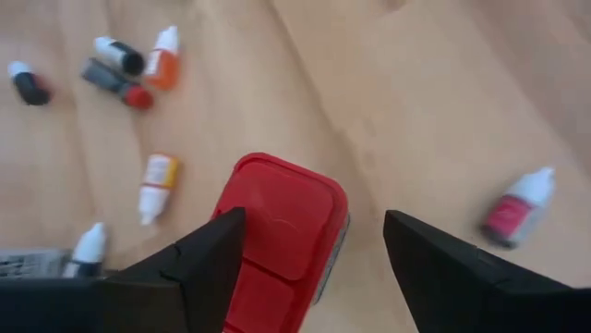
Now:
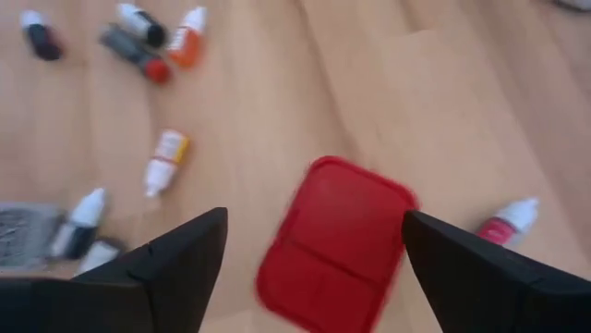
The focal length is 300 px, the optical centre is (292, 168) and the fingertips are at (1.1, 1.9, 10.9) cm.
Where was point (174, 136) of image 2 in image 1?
[162, 160]
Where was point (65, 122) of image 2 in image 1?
[60, 162]
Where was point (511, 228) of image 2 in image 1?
[524, 205]
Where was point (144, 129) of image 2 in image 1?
[133, 157]
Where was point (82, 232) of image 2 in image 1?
[88, 268]
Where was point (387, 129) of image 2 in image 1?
[378, 117]
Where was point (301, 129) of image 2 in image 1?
[288, 133]
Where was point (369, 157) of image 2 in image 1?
[363, 150]
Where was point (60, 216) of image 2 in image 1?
[65, 256]
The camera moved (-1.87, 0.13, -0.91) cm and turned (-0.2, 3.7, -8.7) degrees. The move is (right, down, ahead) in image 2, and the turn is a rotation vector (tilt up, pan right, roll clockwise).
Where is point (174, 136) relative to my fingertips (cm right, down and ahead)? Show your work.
In image 1: (162, 160)
Lens distortion: small
Corrected for the turn = (162, 160) rotated by (0.2, -3.7, 8.7) degrees = (141, 137)
Shift in x = 141 − 174 = -33 px
Pixels from centre = 141 − 292 = -151 px
Depth = (focal length × move right − pixels from centre × move ahead) / shift = (300 × (-1.87) − (-151) × (-0.91)) / (-33) = (-561 − 137.41) / (-33) = -698.41 / (-33) = 21.2 cm
Right of the camera = (x − centre x) × depth / focal length = (174 − 292) × 21.2 / 300 = -8.3 cm
Down from the camera = (y − centre y) × depth / focal length = (136 − 168) × 21.2 / 300 = -2.3 cm
From the fingertips = (right, down, depth) − fingertips = (-8.3, -2.3, 21.2) − (1.1, 1.9, 10.9) = (-9.4, -4.2, 10.3) cm
Between the fingers? no
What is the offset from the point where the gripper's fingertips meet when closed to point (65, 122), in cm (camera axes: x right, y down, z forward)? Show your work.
In image 1: (60, 162)
Lens distortion: small
Corrected for the turn = (60, 162) rotated by (0.2, -3.7, 8.7) degrees = (31, 122)
Shift in x = 31 − 65 = -34 px
Pixels from centre = 31 − 292 = -261 px
Depth = (focal length × move right − pixels from centre × move ahead) / shift = (300 × (-1.87) − (-261) × (-0.91)) / (-34) = (-561 − 237.51) / (-34) = -798.51 / (-34) = 23.5 cm
Right of the camera ≈ -18.1 cm
Down from the camera ≈ -3.6 cm
From the fingertips = (right, down, depth) − fingertips = (-18.1, -3.6, 23.5) − (1.1, 1.9, 10.9) = (-19.2, -5.5, 12.6) cm
Between the fingers? no
